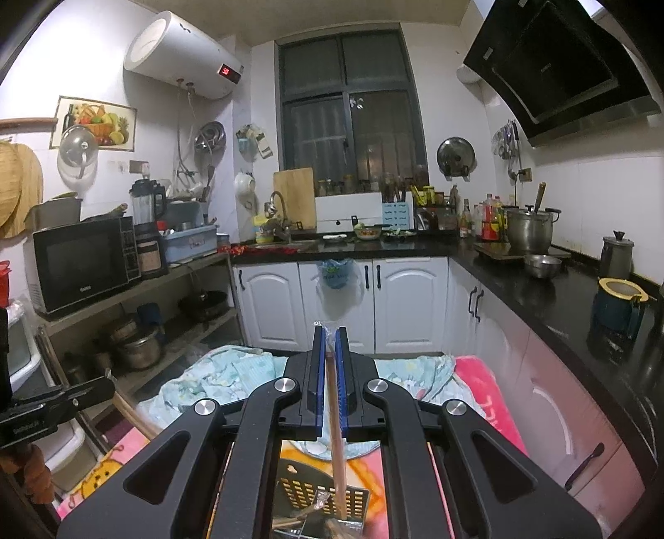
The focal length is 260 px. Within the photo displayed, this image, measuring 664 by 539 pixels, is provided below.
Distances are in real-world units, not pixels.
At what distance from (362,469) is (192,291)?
1.589m

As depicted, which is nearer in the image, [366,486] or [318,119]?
[366,486]

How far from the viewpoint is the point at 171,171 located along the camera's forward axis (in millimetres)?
1335

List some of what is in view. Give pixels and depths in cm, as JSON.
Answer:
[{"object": "dark countertop", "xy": [540, 299], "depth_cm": 47.1}, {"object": "holder", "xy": [296, 477], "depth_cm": 21.8}]

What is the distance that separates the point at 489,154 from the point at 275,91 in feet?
5.815

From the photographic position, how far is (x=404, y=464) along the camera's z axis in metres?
0.047

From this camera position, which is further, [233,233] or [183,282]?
[233,233]

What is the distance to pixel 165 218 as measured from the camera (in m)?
1.140

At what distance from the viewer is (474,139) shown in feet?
4.823

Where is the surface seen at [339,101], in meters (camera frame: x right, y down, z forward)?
(0.084, -1.417, 1.774)

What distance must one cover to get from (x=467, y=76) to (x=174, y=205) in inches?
86.14

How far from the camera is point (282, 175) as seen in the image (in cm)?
183.4

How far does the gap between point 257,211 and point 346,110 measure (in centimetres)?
110.6

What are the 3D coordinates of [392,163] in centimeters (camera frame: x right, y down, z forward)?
(47.7, -82.7, 177.4)

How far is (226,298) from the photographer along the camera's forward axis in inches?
57.16

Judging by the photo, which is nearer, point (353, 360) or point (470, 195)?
point (353, 360)

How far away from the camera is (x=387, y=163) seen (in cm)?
178.7

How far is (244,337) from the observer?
5.151 feet
